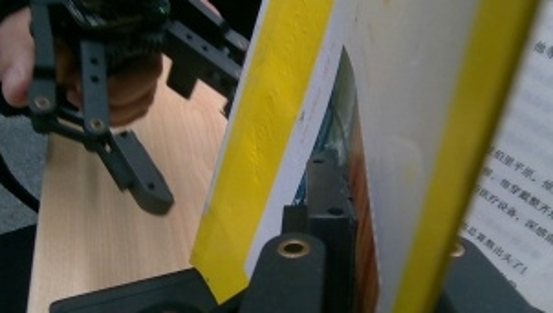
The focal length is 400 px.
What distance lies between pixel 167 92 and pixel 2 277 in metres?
0.224

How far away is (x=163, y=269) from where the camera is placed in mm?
266

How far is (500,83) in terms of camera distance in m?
0.040

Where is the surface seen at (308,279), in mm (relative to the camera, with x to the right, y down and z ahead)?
(5, 19, 63)

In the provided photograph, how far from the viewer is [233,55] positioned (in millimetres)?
246

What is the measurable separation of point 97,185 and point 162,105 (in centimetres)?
13.0

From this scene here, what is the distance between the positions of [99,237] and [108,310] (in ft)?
0.295

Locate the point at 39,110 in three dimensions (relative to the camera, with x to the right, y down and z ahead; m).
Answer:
(-0.096, -0.019, 0.172)

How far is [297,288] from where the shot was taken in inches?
2.38

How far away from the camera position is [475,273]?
0.209 ft

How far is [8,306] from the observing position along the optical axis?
29.2 centimetres

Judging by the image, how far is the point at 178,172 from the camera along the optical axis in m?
0.345

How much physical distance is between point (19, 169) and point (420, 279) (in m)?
1.432

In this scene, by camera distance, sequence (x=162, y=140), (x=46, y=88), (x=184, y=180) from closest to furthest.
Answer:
(x=46, y=88)
(x=184, y=180)
(x=162, y=140)

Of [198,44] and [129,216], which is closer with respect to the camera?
[198,44]

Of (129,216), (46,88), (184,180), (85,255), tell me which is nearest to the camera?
(46,88)

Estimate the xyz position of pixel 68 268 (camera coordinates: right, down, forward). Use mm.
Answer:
(-127, 69, 258)

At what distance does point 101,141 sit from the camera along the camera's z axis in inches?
7.13

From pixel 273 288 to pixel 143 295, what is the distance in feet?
0.562

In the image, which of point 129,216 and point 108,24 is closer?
point 108,24

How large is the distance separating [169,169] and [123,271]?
0.347 ft

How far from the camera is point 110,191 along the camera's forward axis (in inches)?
12.45

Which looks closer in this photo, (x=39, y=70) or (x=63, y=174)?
(x=39, y=70)
